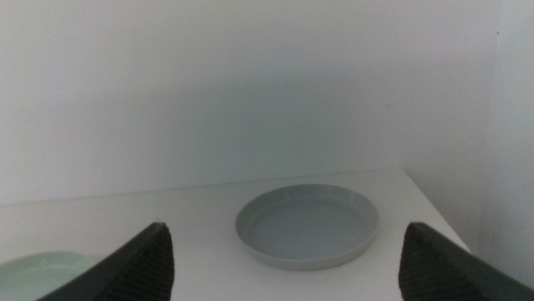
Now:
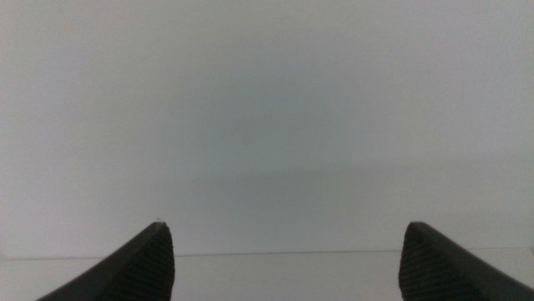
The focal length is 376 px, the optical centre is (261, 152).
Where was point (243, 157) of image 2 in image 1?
[131, 72]
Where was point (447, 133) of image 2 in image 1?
[316, 46]
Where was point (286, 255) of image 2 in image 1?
[177, 189]
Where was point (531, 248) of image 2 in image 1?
[397, 167]
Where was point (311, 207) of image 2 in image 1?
[200, 129]
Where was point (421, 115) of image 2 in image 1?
[293, 28]
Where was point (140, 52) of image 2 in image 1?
out of view
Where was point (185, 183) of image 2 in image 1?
[70, 104]
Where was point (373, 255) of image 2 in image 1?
[261, 182]
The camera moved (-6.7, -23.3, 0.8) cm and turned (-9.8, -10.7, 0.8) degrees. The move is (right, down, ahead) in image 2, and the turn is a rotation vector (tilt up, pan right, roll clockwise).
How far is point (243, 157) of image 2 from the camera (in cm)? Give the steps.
Match in image 1: (131, 72)
Lens distortion: small
With the camera's turn undone = (131, 72) rotated by (9.8, 10.7, -0.8) degrees = (200, 8)
Shift in y = 8 - 157 = -149 px
Pixels from centre = 8 - 152 = -144 px
Depth = (focal length * move down - pixels from centre * move ahead) / shift = (376 * (-23.3) - (-144) * 0.8) / (-149) = (-8760.8 - (-115.2)) / (-149) = -8645.6 / (-149) = 58.0 cm
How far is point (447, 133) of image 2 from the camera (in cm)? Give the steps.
Match in image 1: (316, 46)
Lens distortion: small
With the camera's turn undone = (316, 46) rotated by (9.8, 10.7, -0.8) degrees = (395, -37)
Shift in y = -37 - 133 = -170 px
Pixels from centre = -37 - 152 = -189 px
Depth = (focal length * move down - pixels from centre * move ahead) / shift = (376 * (-23.3) - (-189) * 0.8) / (-170) = (-8760.8 - (-151.2)) / (-170) = -8609.6 / (-170) = 50.6 cm
